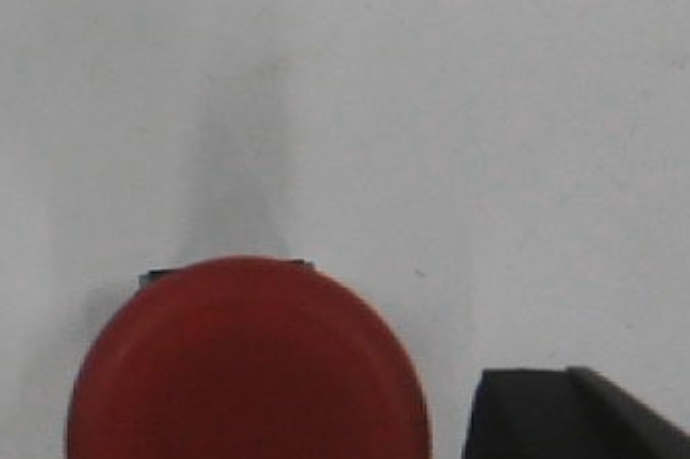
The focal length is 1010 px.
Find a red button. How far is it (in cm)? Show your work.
Position in the image: (250, 423)
Endpoints: (68, 444), (429, 444)
Size in pixels = 429 - 68 = 361 px
True size ≈ 4.1 cm
Depth = focal length * true size / size in pixels = 1010 * 4.1 / 361 = 11.5 cm
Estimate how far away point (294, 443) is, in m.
0.112
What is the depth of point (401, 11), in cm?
19.3
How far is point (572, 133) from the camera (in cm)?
19.2
